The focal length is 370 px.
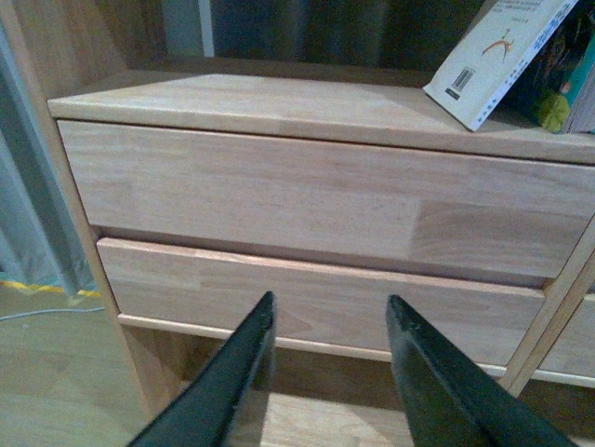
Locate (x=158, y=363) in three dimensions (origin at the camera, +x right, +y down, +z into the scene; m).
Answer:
(-0.268, 0.261, 0.714)

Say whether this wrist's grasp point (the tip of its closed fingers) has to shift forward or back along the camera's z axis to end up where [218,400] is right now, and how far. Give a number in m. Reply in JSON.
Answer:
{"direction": "back", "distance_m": 0.040}

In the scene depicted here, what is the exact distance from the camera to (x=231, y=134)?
363 millimetres

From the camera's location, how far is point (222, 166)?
14.96 inches

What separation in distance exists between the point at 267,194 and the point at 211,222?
0.258ft

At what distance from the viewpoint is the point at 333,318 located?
0.478 metres

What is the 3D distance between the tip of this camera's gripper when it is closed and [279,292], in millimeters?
371

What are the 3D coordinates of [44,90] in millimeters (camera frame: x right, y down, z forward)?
(-255, -139, 370)

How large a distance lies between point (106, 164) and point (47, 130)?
67 mm

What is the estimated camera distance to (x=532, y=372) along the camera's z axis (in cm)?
48.9

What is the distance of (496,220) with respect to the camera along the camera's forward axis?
368 millimetres

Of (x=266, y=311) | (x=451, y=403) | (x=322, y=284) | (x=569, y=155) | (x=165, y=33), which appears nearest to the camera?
(x=451, y=403)

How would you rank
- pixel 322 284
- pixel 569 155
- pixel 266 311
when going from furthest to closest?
pixel 322 284 → pixel 569 155 → pixel 266 311

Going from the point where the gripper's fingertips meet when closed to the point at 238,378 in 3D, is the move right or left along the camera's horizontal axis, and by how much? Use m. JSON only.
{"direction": "left", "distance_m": 0.020}

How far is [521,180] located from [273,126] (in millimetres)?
236

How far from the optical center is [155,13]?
0.565 meters

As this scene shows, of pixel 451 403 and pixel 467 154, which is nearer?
pixel 451 403

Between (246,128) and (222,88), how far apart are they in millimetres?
114

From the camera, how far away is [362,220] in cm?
39.0

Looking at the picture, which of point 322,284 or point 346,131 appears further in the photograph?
point 322,284

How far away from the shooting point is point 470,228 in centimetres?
37.7

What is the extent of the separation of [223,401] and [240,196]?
1.128ft

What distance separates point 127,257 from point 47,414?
0.688 metres

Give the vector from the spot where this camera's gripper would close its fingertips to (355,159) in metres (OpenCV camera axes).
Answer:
(0.047, -0.087, 0.253)

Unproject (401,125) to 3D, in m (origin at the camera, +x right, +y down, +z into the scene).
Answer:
(0.096, -0.095, 0.342)

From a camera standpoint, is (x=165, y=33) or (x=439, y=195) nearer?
(x=439, y=195)

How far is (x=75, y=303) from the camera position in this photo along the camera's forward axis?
1.206 meters
